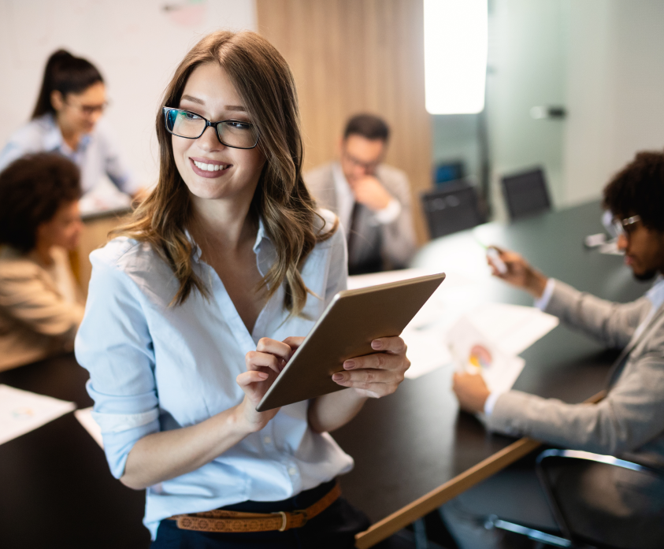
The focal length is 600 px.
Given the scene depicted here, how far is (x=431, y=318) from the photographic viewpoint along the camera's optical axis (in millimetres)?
2049

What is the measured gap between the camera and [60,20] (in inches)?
135

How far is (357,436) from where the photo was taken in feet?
4.59

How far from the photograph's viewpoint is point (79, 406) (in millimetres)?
1562

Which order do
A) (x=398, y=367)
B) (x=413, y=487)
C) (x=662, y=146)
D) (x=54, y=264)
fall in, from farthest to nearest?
(x=54, y=264) → (x=662, y=146) → (x=413, y=487) → (x=398, y=367)

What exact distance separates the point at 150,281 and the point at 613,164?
1.88m

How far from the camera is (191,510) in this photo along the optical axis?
102 cm

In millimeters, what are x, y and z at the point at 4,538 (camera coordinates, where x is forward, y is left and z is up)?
(1107, 605, -487)

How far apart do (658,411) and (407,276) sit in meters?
1.15

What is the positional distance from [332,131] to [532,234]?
7.37 ft

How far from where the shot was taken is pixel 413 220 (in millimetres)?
5511

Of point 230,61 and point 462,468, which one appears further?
point 462,468

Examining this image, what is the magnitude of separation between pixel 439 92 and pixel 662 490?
5019 millimetres

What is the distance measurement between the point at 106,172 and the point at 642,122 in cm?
294

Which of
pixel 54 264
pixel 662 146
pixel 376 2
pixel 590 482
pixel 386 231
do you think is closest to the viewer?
pixel 590 482

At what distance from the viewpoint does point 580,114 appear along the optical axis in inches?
128

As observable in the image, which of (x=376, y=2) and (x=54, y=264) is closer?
(x=54, y=264)

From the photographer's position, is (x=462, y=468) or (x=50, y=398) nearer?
(x=462, y=468)

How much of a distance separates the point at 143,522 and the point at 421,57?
5.16m

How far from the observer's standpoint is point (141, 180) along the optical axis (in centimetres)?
392

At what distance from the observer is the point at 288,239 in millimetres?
1110

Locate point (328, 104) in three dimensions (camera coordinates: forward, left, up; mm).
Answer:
(4807, 31, 1358)

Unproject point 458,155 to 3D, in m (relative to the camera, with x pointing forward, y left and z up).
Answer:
(6.27, -1.31, 1.24)
